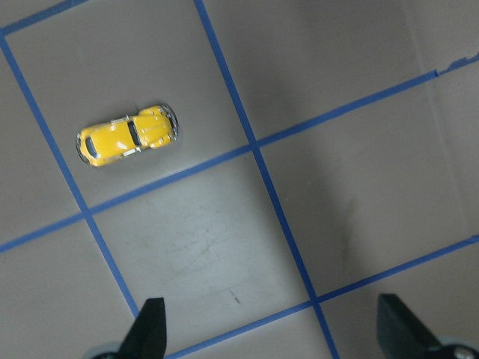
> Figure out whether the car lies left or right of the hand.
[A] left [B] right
A
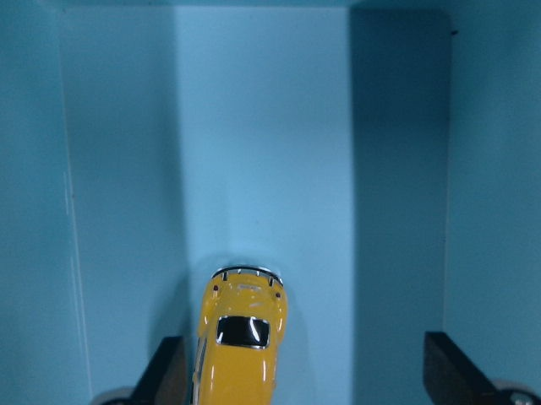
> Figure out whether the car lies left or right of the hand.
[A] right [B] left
B
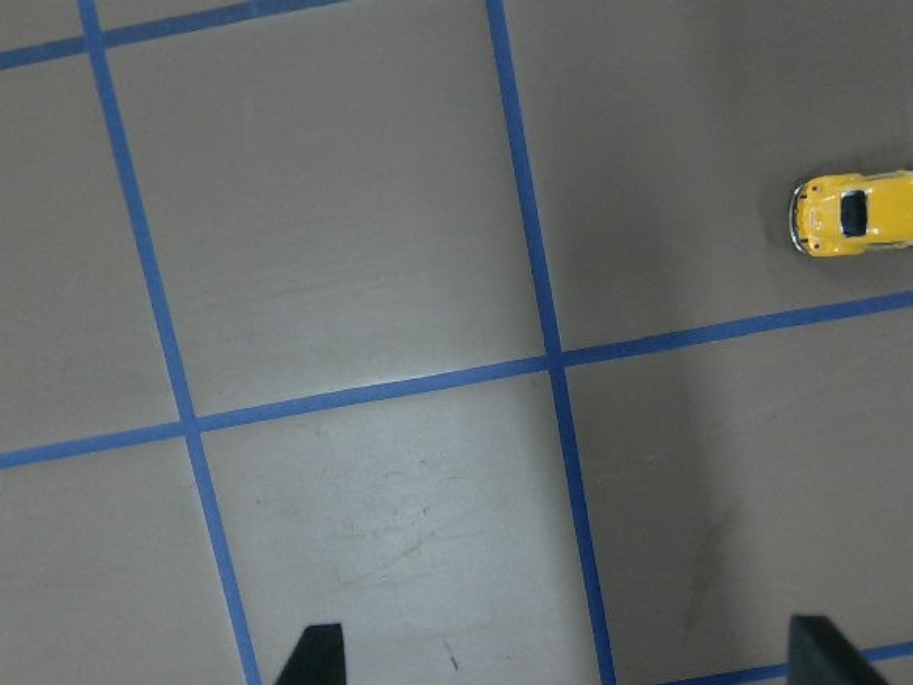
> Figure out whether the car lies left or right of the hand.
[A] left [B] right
B
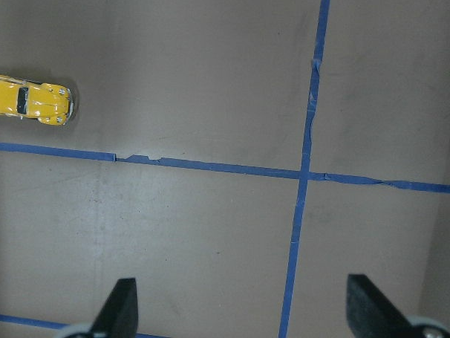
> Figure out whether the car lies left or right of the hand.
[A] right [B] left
B
